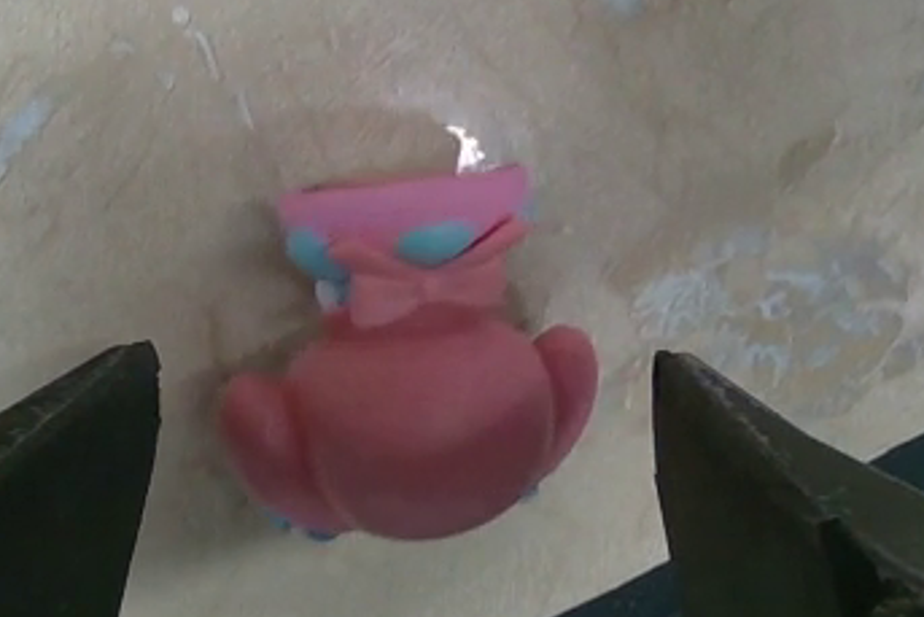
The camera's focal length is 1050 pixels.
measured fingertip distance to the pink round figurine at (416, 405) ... 0.2 in.
